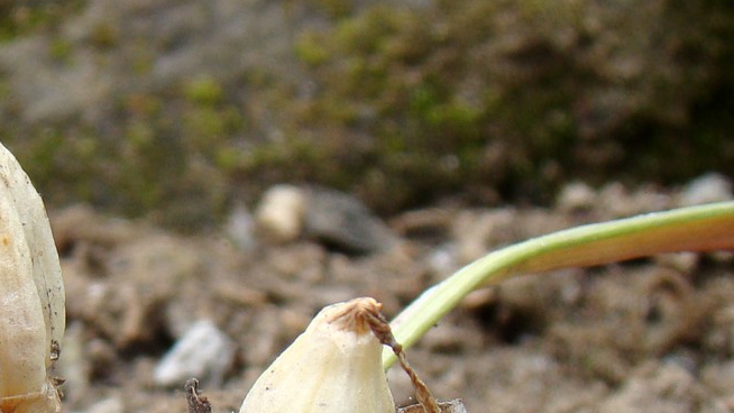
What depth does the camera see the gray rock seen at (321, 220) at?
It's about 16.0 cm away.
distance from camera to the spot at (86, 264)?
The depth is 15.6 cm.
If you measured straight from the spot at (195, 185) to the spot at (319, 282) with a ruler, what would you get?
The distance is about 1.5 cm.
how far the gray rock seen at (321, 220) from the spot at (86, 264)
2.0 cm or so.
